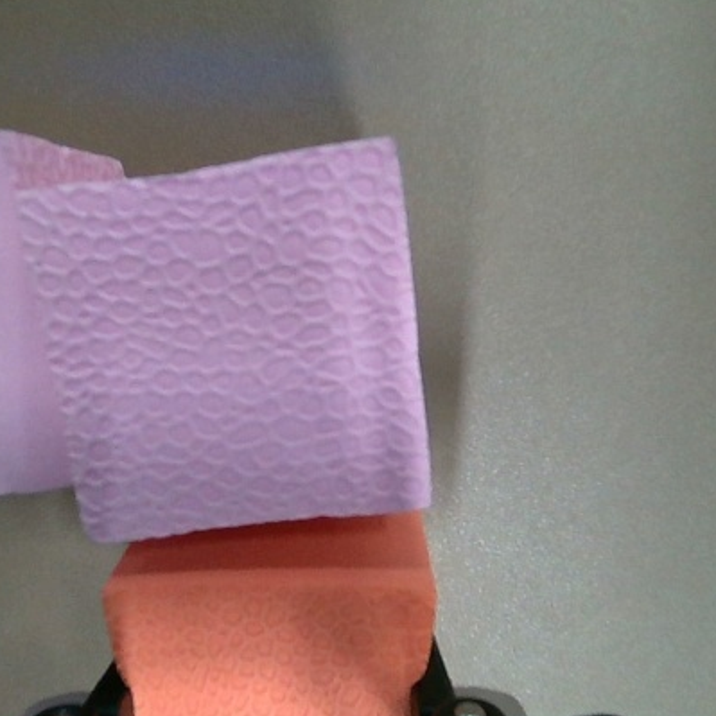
**Question:** If you covered the half of the photo that doesn't show the pink block at (230, 314), which half would stay visible, right or left?
Options: left | right
**Answer:** left

**Question:** Does the pink block at (230, 314) appear somewhere other than right of the photo's centre?
Options: no | yes
**Answer:** yes

